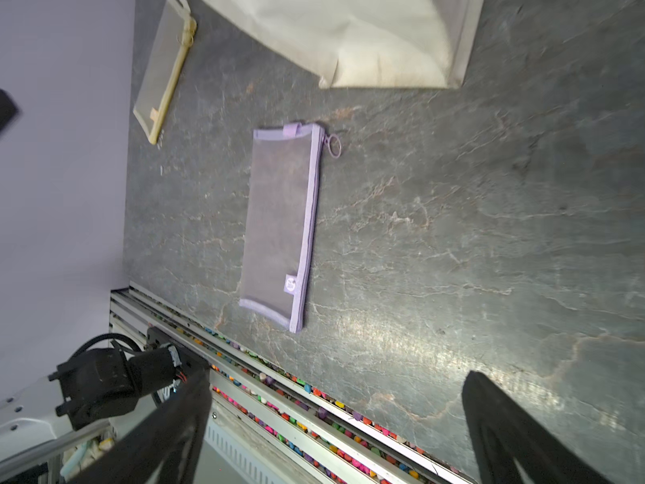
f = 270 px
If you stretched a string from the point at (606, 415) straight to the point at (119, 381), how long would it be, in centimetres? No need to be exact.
53 centimetres

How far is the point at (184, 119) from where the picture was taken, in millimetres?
481 millimetres

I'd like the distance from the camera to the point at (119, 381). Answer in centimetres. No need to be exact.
40 centimetres

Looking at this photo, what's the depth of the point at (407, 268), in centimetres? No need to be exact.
25 centimetres

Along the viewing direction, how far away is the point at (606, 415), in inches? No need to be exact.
7 inches

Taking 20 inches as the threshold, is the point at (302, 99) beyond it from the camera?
no

